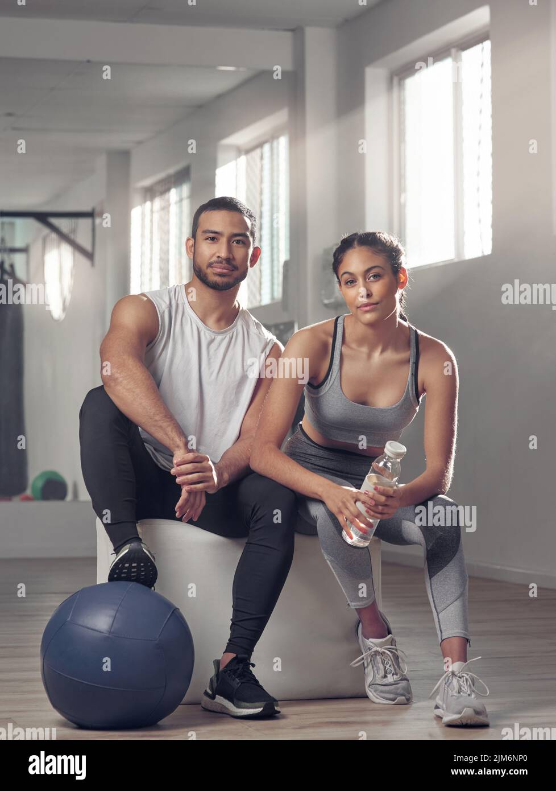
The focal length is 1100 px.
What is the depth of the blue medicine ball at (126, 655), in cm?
200.0
